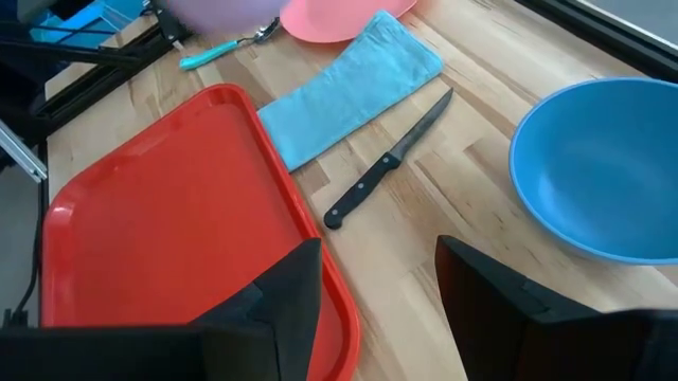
110 cm — is the point at x=126, y=218 closer than that to the camera? Return a boolean.
Answer:
true
70 cm — is the point at x=74, y=207 closer than that to the camera? Return a boolean.
Answer:
true
15 cm — is the point at x=624, y=71 closer than that to the camera? Return a boolean.
Answer:
false
20 cm — is the point at x=398, y=296 closer than that to the camera? Return a boolean.
Answer:
false
